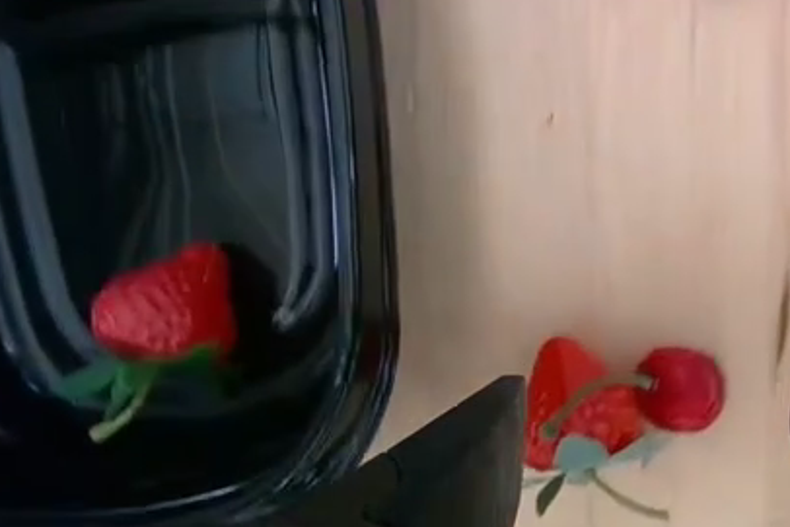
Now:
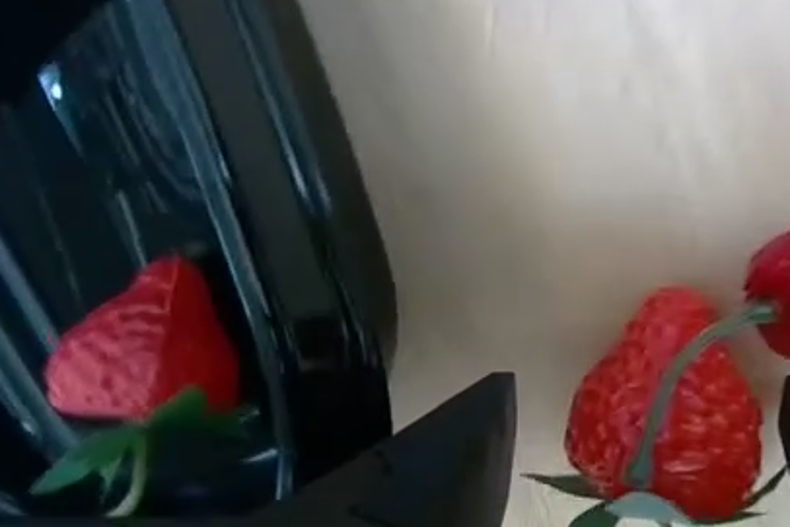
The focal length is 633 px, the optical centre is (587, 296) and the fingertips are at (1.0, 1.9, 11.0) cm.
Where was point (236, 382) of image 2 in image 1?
[233, 345]
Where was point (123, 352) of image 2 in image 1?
[170, 304]
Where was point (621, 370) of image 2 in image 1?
[546, 380]
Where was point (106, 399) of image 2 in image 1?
[144, 335]
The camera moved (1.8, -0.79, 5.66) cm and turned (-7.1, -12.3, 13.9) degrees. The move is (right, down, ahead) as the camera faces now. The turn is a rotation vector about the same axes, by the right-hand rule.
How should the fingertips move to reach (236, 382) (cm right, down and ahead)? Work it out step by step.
In image 1: (233, 345)
Lens distortion: small
Without the rotation = (233, 345) rotated by (7.1, 12.3, -13.9) degrees = (406, 326)
Parallax in x = 406 - 236 = 170 px
Pixels from centre = 406 - 587 = -181 px
Depth = (focal length * move right - pixels from centre * move ahead) / parallax = (633 * 1.8 - (-181) * 5.66) / 170 = (1139.4 - (-1024.46)) / 170 = 2163.86 / 170 = 12.7 cm
Right of the camera = (x - centre x) * depth / focal length = (236 - 587) * 12.7 / 633 = -7.0 cm
Down from the camera = (y - centre y) * depth / focal length = (382 - 296) * 12.7 / 633 = 1.7 cm
Offset = (right, down, depth) - fingertips = (-7.0, 1.7, 12.7) - (1.0, 1.9, 11.0) = (-8.0, -0.2, 1.7) cm
Between the fingers? no
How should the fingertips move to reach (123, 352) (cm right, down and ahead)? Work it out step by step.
In image 1: (170, 304)
Lens distortion: small
Without the rotation = (170, 304) rotated by (7.1, 12.3, -13.9) degrees = (346, 303)
Parallax in x = 346 - 123 = 223 px
Pixels from centre = 346 - 587 = -241 px
Depth = (focal length * move right - pixels from centre * move ahead) / parallax = (633 * 1.8 - (-241) * 5.66) / 223 = (1139.4 - (-1364.06)) / 223 = 2503.46 / 223 = 11.2 cm
Right of the camera = (x - centre x) * depth / focal length = (123 - 587) * 11.2 / 633 = -8.2 cm
Down from the camera = (y - centre y) * depth / focal length = (352 - 296) * 11.2 / 633 = 1.0 cm
Offset = (right, down, depth) - fingertips = (-8.2, 1.0, 11.2) - (1.0, 1.9, 11.0) = (-9.2, -0.9, 0.2) cm
Between the fingers? no
